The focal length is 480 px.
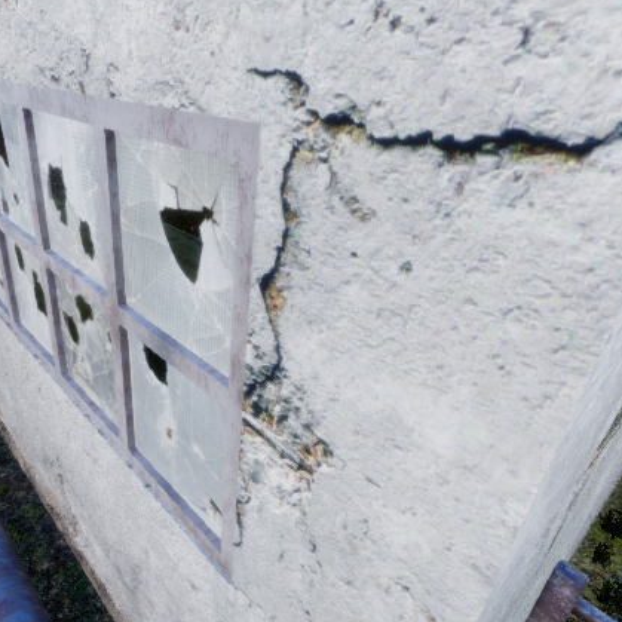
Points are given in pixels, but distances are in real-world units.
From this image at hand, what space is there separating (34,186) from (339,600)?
3.50 meters

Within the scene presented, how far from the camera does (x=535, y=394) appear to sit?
1232 mm

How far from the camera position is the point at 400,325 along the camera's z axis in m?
1.47

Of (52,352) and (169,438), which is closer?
(52,352)

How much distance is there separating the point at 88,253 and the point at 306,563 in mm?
5660

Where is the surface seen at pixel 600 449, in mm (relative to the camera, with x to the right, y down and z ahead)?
(1325, 645, 2263)

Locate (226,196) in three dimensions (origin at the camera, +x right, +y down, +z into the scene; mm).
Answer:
(-1952, -2548, 10793)

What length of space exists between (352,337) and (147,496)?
2479mm

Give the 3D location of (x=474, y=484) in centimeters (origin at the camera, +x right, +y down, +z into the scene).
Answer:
(47, 51, 141)

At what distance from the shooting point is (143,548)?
3625mm

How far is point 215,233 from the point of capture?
415 inches

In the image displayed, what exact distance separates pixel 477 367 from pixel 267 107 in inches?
42.6

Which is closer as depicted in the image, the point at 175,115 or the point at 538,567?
the point at 175,115

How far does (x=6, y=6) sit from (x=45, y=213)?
1.34m

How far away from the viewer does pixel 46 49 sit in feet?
9.01

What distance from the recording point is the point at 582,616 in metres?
1.48

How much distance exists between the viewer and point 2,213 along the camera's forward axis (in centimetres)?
456

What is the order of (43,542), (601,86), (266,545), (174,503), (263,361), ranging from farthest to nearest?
(43,542), (174,503), (266,545), (263,361), (601,86)

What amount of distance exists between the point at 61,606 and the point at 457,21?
6.30 metres

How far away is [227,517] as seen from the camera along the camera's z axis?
259cm

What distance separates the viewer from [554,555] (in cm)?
322

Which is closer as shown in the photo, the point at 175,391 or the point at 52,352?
the point at 52,352

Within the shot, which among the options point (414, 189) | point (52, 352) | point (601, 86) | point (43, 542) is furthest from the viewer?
point (43, 542)
